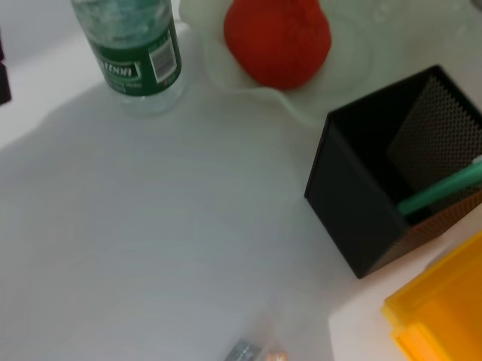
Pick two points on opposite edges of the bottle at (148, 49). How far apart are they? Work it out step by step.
Physical span ≈ 5.6 cm
Endpoints: (96, 59), (178, 44)
Span in pixels = √((178 - 96)² + (59 - 44)²) = 83 px
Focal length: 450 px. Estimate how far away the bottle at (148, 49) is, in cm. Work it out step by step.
Depth = focal length × physical span / span in pixels = 450 × 5.6 / 83 = 30.4 cm
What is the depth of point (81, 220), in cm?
32.2
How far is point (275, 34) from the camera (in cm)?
33.4
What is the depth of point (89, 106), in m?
0.366
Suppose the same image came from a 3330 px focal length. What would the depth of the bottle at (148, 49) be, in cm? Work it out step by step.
Depth = focal length × physical span / span in pixels = 3330 × 5.6 / 83 = 224.7 cm
